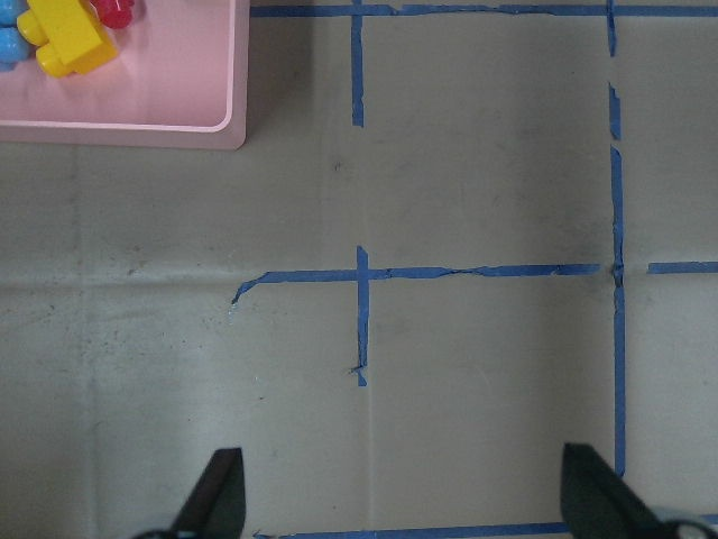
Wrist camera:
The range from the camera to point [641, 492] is 48.5 cm.
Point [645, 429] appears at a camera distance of 48.5 cm.
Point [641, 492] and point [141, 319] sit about 48.6 cm from each other.
